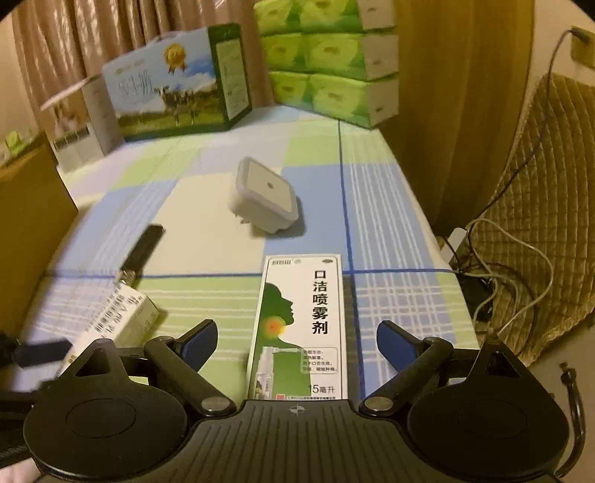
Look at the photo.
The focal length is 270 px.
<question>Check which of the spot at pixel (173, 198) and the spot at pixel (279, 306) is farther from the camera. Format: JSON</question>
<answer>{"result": "spot at pixel (173, 198)"}</answer>
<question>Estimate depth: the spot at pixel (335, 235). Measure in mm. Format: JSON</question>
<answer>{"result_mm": 256}</answer>
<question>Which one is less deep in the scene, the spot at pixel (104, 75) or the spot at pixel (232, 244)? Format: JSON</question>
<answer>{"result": "spot at pixel (232, 244)"}</answer>
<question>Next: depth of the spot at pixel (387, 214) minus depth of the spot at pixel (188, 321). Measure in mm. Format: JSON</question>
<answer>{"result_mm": 65}</answer>
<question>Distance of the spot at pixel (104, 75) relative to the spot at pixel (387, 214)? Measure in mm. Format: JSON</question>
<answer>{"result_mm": 604}</answer>
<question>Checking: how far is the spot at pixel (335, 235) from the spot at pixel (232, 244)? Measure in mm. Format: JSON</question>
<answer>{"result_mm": 98}</answer>
